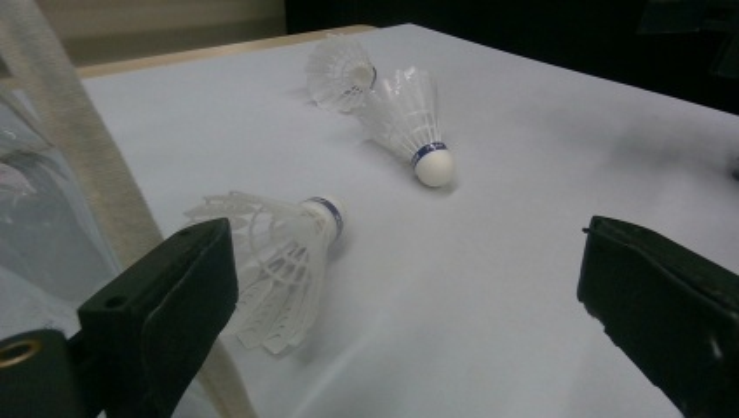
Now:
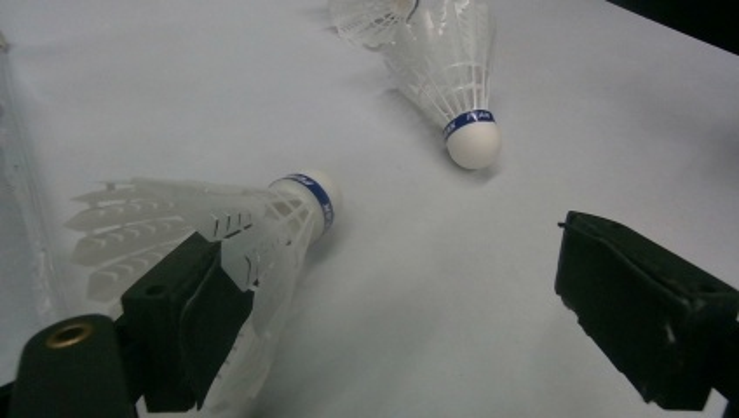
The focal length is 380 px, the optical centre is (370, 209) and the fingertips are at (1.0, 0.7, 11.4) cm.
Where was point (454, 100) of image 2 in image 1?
[415, 138]
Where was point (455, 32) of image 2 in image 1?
[408, 91]
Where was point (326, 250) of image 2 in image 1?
[338, 252]
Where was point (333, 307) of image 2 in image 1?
[352, 292]
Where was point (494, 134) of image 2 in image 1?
[449, 158]
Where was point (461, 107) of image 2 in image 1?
[421, 142]
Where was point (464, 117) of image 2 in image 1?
[425, 148]
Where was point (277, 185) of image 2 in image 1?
[303, 204]
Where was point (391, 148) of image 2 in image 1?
[374, 180]
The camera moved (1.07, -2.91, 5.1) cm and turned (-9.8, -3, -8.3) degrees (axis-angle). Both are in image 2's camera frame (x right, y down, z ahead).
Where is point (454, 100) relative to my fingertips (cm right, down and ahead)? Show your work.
In image 1: (415, 138)
Lens distortion: small
Corrected for the turn = (415, 138) rotated by (9.8, 3, 8.3) degrees = (453, 76)
Shift in y = 76 - 100 = -24 px
Pixels from centre = 76 - 209 = -133 px
Depth = (focal length * move down - pixels from centre * move ahead) / shift = (380 * (-2.91) - (-133) * 5.1) / (-24) = (-1105.8 - (-678.3)) / (-24) = -427.5 / (-24) = 17.8 cm
Right of the camera = (x - centre x) * depth / focal length = (454 - 370) * 17.8 / 380 = 3.9 cm
Down from the camera = (y - centre y) * depth / focal length = (100 - 209) * 17.8 / 380 = -5.1 cm
From the fingertips = (right, down, depth) - fingertips = (3.9, -5.1, 17.8) - (1.0, 0.7, 11.4) = (2.9, -5.8, 6.4) cm
If I closed now, would that point be between the fingertips? no
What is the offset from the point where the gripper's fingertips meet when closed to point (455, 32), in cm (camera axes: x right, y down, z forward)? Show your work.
In image 1: (408, 91)
Lens distortion: small
Corrected for the turn = (408, 91) rotated by (9.8, 3, 8.3) degrees = (455, 23)
Shift in y = 23 - 32 = -9 px, too small to triangulate
Estimated depth ≈ 19.0 cm
Right of the camera = (x - centre x) * depth / focal length = (455 - 370) * 19.0 / 380 = 4.2 cm
Down from the camera = (y - centre y) * depth / focal length = (32 - 209) * 19.0 / 380 = -8.8 cm
From the fingertips = (right, down, depth) - fingertips = (4.2, -8.8, 19.0) - (1.0, 0.7, 11.4) = (3.2, -9.5, 7.6) cm
If I closed now, would that point be between the fingertips? no
